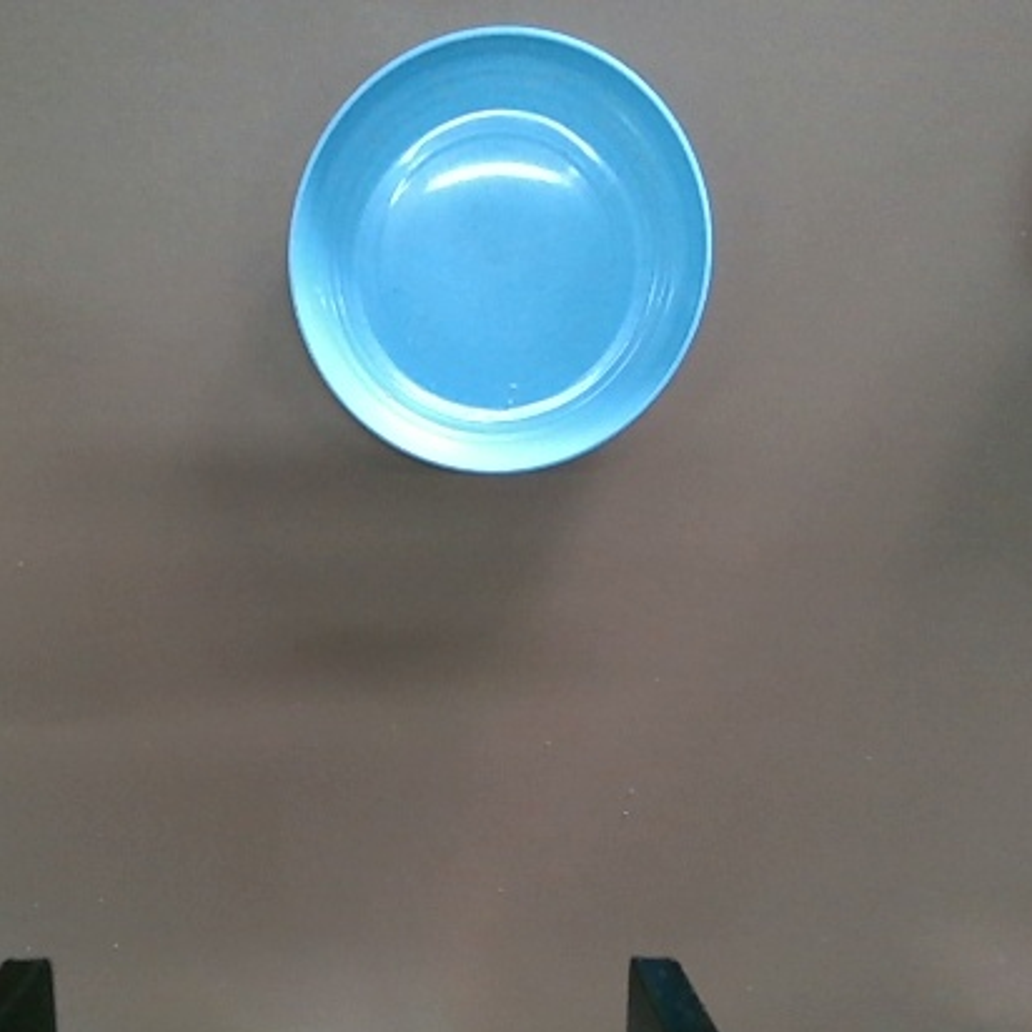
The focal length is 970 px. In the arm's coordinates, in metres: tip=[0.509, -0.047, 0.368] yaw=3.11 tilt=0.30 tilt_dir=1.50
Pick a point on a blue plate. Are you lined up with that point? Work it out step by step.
Blue plate: pixel (502, 239)
Spot straight below the gripper: (394, 457)
Gap right in the image ≈ 0.055 m
Gap up in the image ≈ 0.107 m
Image right, in the arm's axes = (cos(yaw), sin(yaw)) = (cos(3.11), sin(3.11)) = (-1.000, 0.032)
Image up, in the arm's axes = (-sin(yaw), cos(yaw)) = (-0.032, -1.000)
Move = gap right * image right + gap up * image up = 0.055 * (-1.000, 0.032) + 0.107 * (-0.032, -1.000) = (-0.058, -0.105) m
New position = tip + move = (0.509, -0.047) + (-0.058, -0.105) = (0.451, -0.152) m
Distance to move = sqrt((-0.058)^2 + (-0.105)^2) = 0.120 m
Lined up (within 0.02 m)? 0.120 >= 0.02, so no
